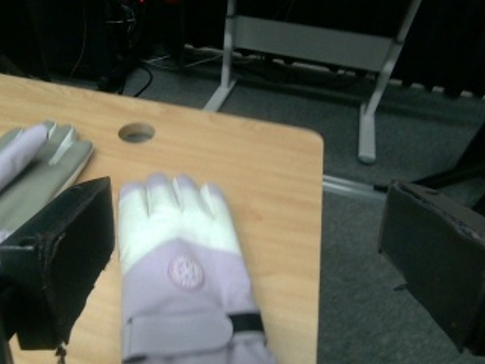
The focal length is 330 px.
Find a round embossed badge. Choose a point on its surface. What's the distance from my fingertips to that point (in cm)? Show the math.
Where the fingertips would meet: pixel (238, 207), depth ~ 11.2 cm
Round embossed badge: pixel (185, 269), depth ~ 25.3 cm
Ahead = object depth - fingertip depth = 25.3 - 11.2 = 14.1 cm
Right of the fingertips ~ -3.0 cm
Down from the fingertips ~ 5.8 cm
Straight-line distance = sqrt(ahead**2 + right**2 + down**2) = sqrt(14.1**2 + (-3.0)**2 + 5.8**2) = 15.5 cm
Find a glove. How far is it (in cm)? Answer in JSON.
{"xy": [193, 322], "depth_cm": 22.4}
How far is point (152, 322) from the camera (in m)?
0.225
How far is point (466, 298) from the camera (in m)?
0.066
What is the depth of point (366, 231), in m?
1.130
